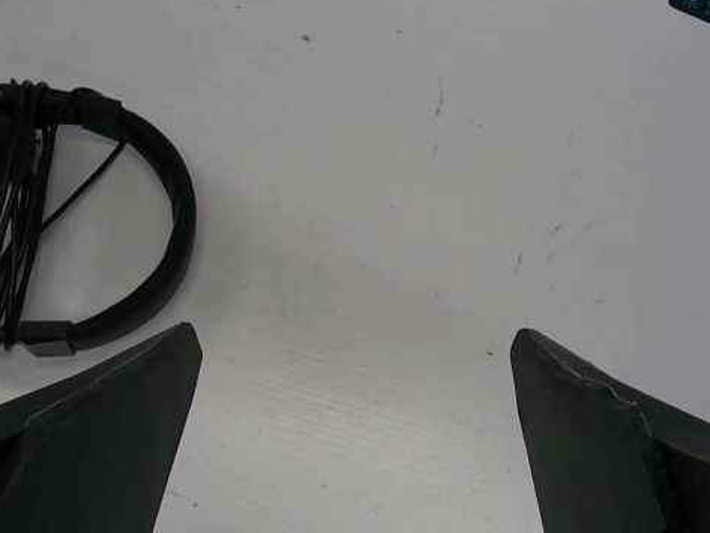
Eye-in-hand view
the padded headband seen at column 93, row 111 L/R of the fingertips: left
fingertip advance needed to reach the padded headband seen at column 93, row 111: 22 centimetres
